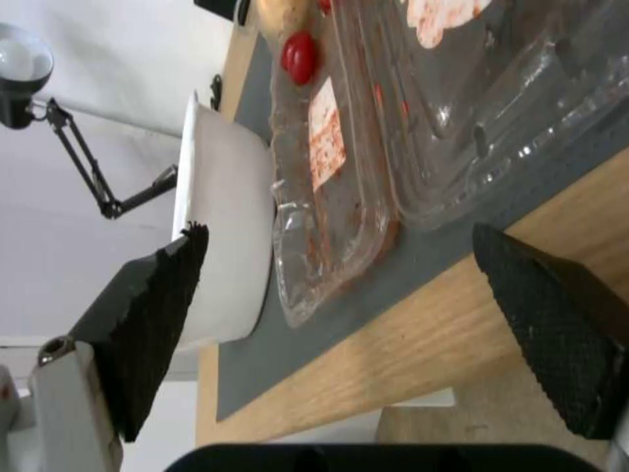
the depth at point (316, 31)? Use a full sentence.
The estimated depth of point (316, 31) from the camera is 0.274 m.
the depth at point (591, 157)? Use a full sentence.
The estimated depth of point (591, 157) from the camera is 0.098 m.
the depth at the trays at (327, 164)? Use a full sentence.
The estimated depth of the trays at (327, 164) from the camera is 0.216 m.
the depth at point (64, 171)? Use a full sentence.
The estimated depth of point (64, 171) from the camera is 0.967 m.
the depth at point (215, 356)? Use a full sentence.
The estimated depth of point (215, 356) from the camera is 0.518 m.
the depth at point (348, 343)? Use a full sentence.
The estimated depth of point (348, 343) from the camera is 0.206 m.
